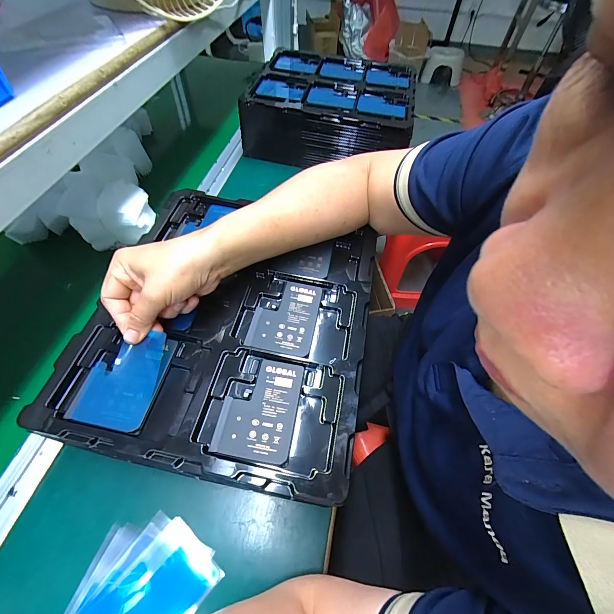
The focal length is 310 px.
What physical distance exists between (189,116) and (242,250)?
97.7 cm

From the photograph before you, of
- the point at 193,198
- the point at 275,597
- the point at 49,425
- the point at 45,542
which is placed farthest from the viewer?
the point at 193,198

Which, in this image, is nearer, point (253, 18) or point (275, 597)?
point (275, 597)

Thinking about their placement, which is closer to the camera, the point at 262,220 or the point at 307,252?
the point at 262,220

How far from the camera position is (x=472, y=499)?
0.752 ft

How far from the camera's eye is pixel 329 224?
13.78 inches

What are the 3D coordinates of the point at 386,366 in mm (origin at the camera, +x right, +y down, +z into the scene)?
(137, 103, 536)

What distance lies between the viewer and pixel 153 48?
404 mm

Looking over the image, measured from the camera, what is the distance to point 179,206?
0.41 m

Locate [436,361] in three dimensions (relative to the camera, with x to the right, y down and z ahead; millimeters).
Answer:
(125, 52, 301)

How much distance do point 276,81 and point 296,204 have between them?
18.21 inches

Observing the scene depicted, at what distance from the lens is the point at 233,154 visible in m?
0.65

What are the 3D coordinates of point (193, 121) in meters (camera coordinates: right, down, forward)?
(-0.387, -0.630, 1.057)

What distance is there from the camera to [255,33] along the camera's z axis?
0.81 meters

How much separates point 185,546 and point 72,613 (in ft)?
0.32

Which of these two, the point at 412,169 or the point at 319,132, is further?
the point at 319,132

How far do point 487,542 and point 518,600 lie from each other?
0.111 feet

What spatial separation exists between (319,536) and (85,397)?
25.7cm

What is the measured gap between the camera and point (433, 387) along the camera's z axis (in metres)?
0.30

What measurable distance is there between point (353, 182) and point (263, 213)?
0.363 feet

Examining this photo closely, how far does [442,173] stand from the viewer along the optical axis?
278 millimetres

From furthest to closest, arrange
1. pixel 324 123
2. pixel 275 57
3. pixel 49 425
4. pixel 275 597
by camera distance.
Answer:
pixel 275 57, pixel 324 123, pixel 49 425, pixel 275 597

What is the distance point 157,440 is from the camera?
26.3cm
